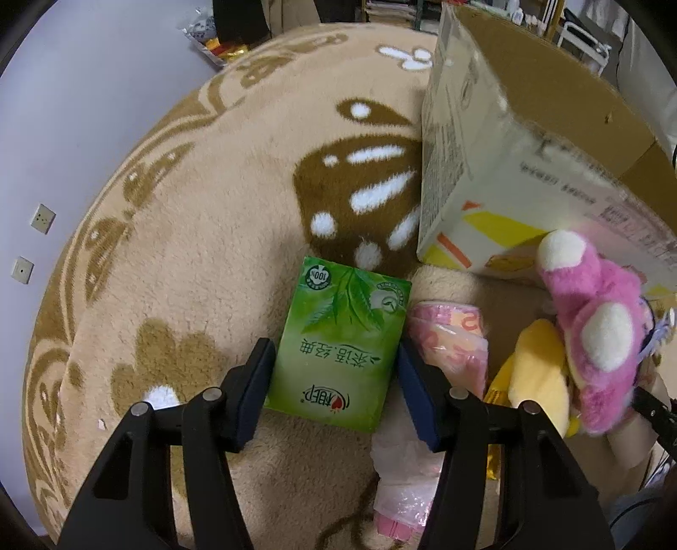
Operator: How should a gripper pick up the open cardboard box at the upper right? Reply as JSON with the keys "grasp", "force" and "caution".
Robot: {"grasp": "pinch one of the upright side walls at the open top edge", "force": "gentle to moderate", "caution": "keep it upright in case there is something inside, and avoid crushing the cardboard"}
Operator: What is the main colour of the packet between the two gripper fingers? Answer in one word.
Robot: Green
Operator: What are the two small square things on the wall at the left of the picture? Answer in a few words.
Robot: Wall sockets
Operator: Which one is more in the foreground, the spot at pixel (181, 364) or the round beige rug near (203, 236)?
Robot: spot at pixel (181, 364)
